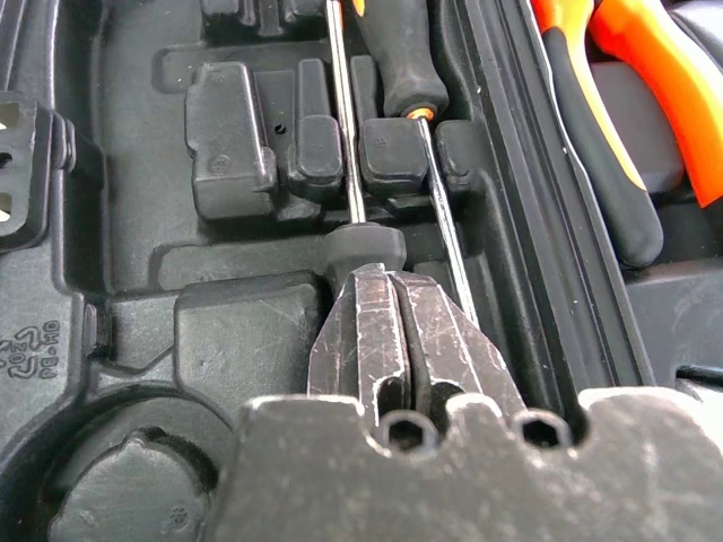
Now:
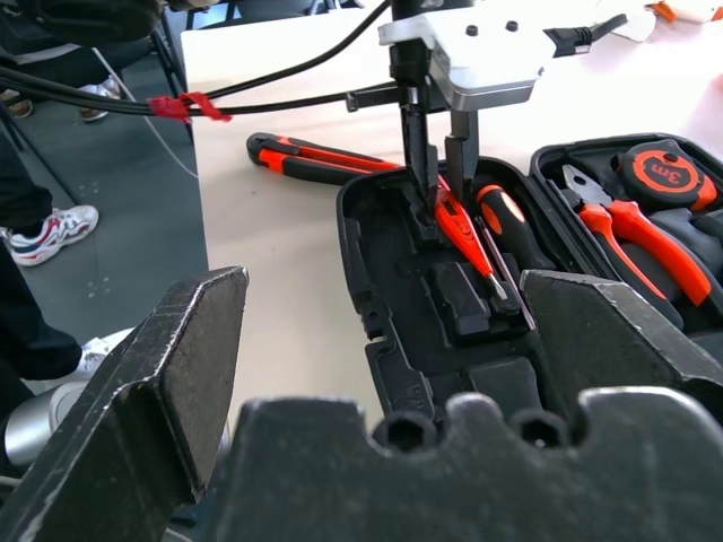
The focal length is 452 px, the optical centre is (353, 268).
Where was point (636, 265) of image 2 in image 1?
[609, 113]
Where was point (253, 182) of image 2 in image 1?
out of view
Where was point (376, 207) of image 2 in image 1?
out of view
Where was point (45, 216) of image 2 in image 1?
out of view
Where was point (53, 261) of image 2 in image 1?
out of view
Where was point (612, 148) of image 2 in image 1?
out of view
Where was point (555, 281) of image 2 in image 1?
on the gripper
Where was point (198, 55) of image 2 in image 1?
out of view
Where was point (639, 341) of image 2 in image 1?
on the gripper
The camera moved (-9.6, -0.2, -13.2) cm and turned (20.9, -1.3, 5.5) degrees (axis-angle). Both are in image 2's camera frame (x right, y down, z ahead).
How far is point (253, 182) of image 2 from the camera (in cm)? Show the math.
In image 1: out of view, so can't triangulate
Depth by eye ≈ 36.4 cm
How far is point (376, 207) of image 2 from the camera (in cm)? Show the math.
In image 1: out of view, so can't triangulate
Depth by eye ≈ 32.3 cm
